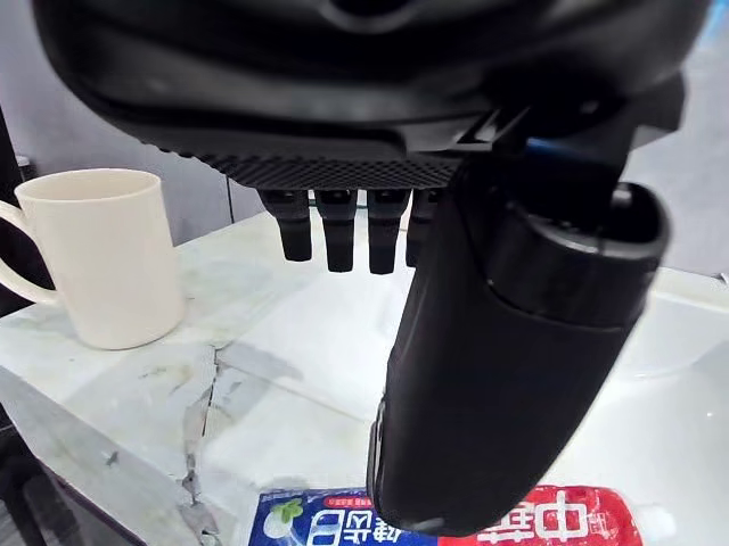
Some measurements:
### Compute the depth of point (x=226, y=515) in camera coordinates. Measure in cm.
18.7cm.

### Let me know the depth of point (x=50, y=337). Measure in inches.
10.4in.

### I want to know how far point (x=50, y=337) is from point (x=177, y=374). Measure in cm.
10.8cm.

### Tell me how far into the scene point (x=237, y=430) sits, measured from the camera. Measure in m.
0.224m.

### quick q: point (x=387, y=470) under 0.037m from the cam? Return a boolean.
False

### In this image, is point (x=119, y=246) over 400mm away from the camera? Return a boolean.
False

